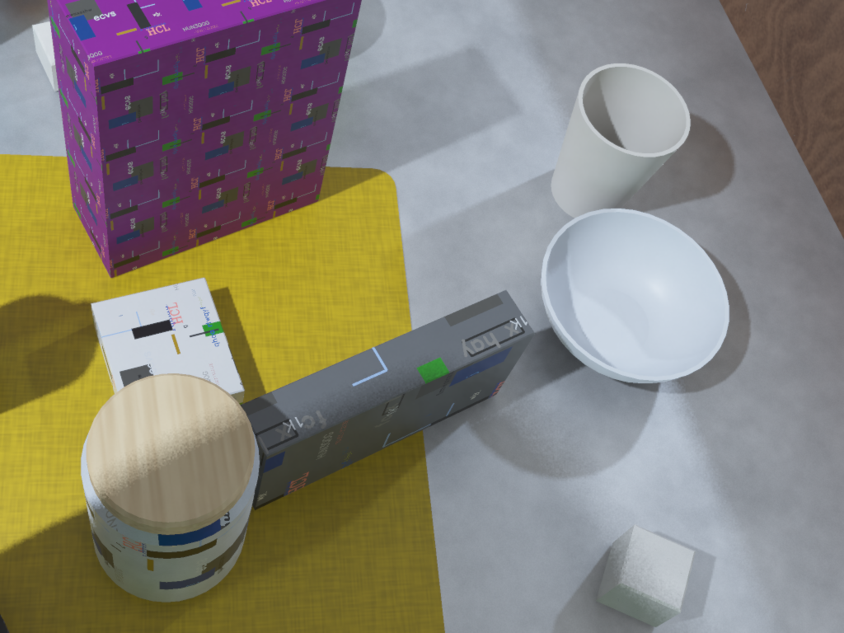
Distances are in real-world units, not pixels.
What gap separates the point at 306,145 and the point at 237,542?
0.263 metres

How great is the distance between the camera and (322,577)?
65.8 cm

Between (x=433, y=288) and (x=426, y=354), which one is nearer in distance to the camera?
(x=426, y=354)

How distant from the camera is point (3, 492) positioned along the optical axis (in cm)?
64.3

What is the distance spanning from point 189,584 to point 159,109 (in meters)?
0.263

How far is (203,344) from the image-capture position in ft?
2.248

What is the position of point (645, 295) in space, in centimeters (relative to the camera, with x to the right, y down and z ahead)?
(16.4, -1.5, 80.2)

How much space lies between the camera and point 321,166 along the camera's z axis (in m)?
0.747

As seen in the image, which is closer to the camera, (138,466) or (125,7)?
(138,466)

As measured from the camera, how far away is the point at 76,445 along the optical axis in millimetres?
665

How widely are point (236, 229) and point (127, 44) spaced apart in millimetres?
219

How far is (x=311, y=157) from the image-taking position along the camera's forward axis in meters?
0.730

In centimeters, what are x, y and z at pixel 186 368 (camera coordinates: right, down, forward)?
(-14.6, 3.2, 67.5)

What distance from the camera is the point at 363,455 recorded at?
2.270 feet

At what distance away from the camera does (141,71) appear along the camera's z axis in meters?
0.565

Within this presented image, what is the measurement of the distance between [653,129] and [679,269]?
10.5cm
